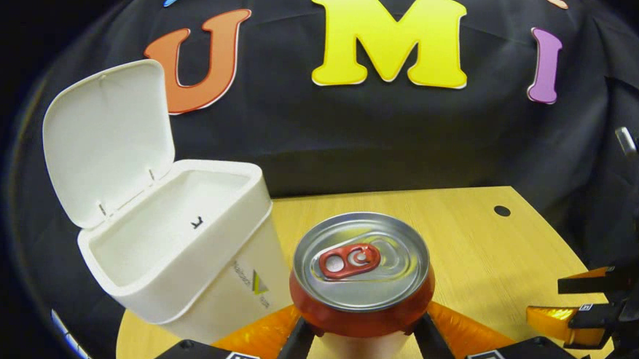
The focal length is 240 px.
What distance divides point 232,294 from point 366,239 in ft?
0.49

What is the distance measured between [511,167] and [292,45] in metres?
0.67

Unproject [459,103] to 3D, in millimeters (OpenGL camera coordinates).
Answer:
(299, 209, -431)

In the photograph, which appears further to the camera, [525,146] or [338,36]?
[525,146]

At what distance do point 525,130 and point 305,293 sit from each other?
68.7 cm

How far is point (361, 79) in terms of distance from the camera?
42.8 centimetres

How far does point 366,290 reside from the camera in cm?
8.2

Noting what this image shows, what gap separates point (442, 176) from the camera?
56.0cm

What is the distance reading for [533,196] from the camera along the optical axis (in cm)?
49.0

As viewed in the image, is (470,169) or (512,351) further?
(470,169)

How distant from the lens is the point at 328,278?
89mm

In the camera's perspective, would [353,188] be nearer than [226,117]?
No

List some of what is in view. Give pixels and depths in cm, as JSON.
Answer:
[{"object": "pop can", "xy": [361, 282], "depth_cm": 8.5}, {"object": "table", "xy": [487, 261], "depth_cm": 36.0}]

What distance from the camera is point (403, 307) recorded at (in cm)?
7.9

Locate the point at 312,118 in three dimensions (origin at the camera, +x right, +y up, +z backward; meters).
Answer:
(-0.019, 0.146, -0.477)

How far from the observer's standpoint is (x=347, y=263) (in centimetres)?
9.1

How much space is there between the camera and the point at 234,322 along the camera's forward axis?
0.17 m

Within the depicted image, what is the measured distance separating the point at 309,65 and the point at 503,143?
0.53 meters
